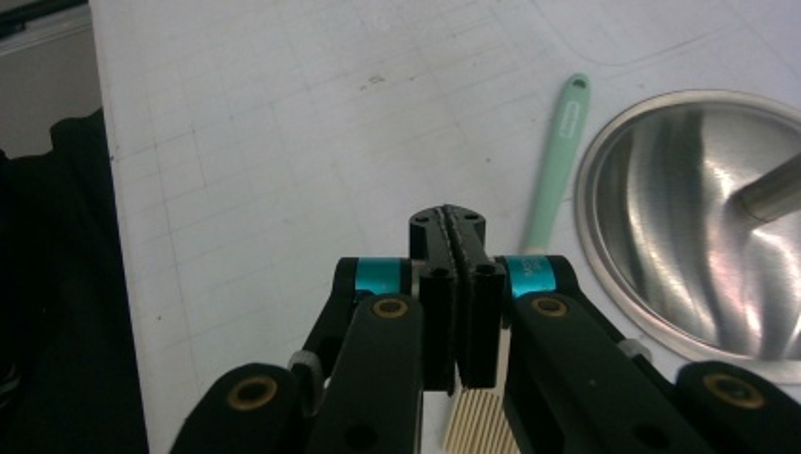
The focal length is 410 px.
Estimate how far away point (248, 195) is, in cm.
22.3
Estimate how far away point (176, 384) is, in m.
0.190
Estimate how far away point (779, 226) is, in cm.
18.5
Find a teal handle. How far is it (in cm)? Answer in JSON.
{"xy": [575, 99], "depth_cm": 22.2}
